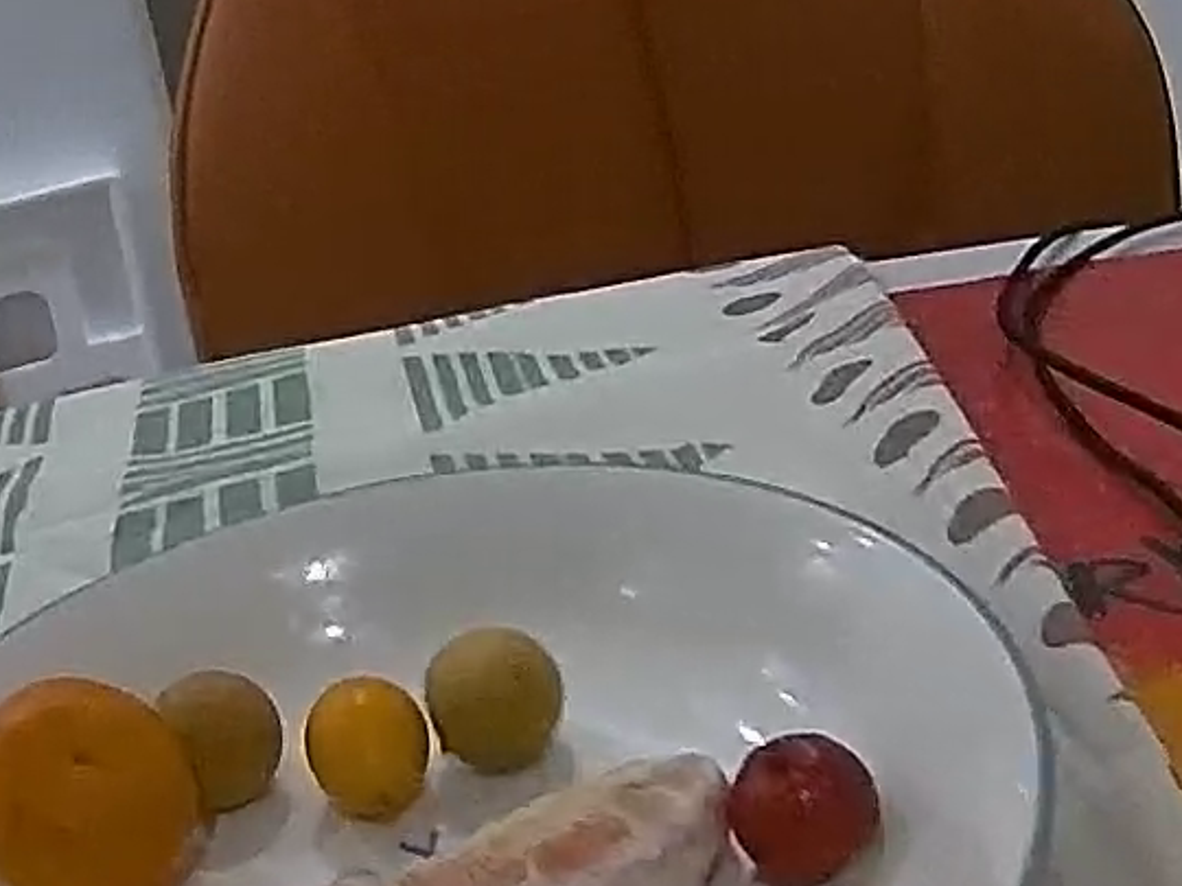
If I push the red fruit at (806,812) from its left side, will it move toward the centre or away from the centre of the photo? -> away from the centre
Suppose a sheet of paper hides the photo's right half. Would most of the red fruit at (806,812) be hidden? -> yes
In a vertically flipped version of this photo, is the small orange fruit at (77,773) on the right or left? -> left
